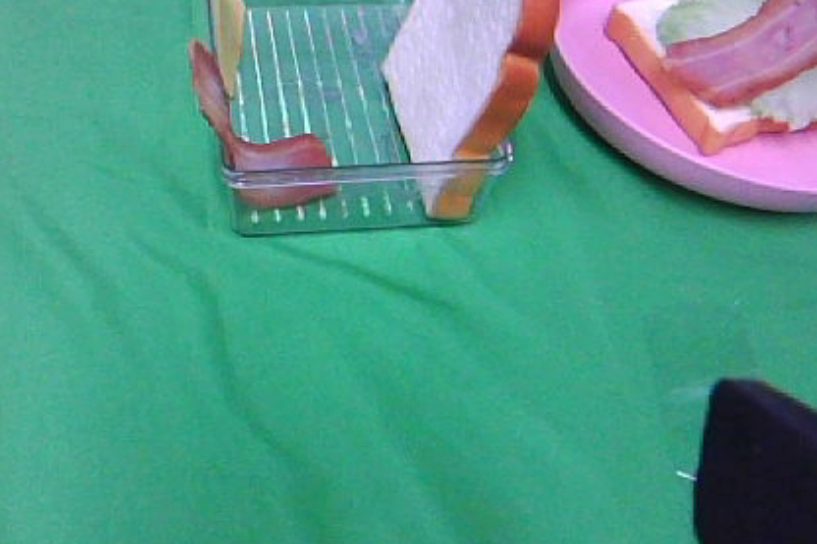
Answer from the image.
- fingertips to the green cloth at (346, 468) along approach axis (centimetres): 22.3
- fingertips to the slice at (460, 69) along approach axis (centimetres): 33.2
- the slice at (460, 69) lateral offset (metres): right 0.075
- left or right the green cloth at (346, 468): right
